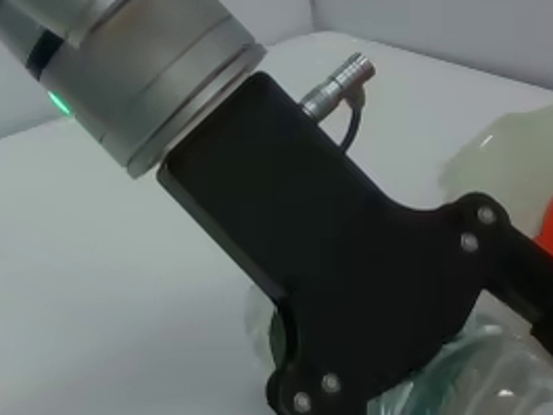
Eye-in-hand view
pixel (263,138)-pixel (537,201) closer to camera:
pixel (263,138)
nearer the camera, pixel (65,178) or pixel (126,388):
pixel (126,388)
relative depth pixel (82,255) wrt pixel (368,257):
31 cm
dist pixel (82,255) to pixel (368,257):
34 cm
